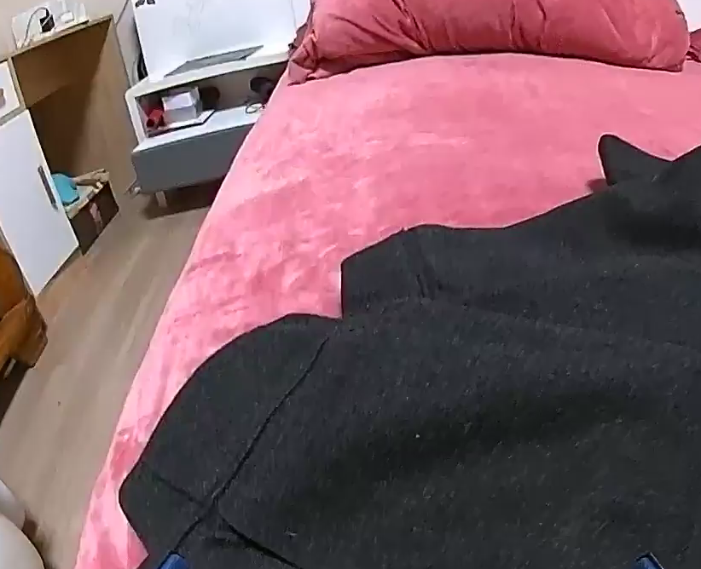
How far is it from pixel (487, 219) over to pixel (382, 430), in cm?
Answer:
26 cm
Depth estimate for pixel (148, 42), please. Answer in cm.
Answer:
170 cm
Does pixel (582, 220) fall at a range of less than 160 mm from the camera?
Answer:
no
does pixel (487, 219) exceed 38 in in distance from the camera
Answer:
no
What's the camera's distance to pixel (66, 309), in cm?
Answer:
137 cm
